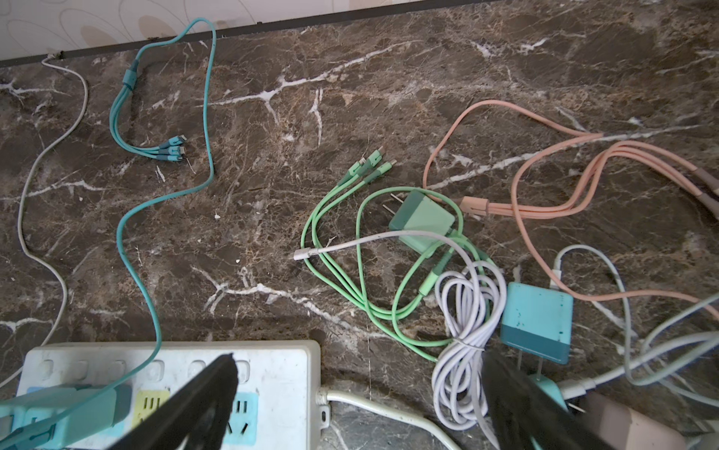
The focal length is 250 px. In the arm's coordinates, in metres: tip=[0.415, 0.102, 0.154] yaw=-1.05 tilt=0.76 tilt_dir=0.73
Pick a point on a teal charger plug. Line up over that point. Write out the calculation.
Teal charger plug: pixel (537, 310)
Where the gripper would land: (386, 327)
Error right in the picture ~ 0.114 m
Error up in the picture ~ 0.015 m
Picture right, in the arm's axes = (cos(yaw), sin(yaw)) = (cos(-1.05), sin(-1.05)) = (0.498, -0.867)
Picture up, in the arm's axes = (-sin(yaw), cos(yaw)) = (0.867, 0.498)
Move = error right * picture right + error up * picture up = 0.114 * (0.498, -0.867) + 0.015 * (0.867, 0.498) = (0.070, -0.091) m
New position = tip + move = (0.415, 0.102) + (0.070, -0.091) = (0.485, 0.011) m
Length of the move = sqrt(0.070**2 + (-0.091)**2) = 0.115 m
Lined up before the move (within 0.02 m)? 0.115 >= 0.02, so no
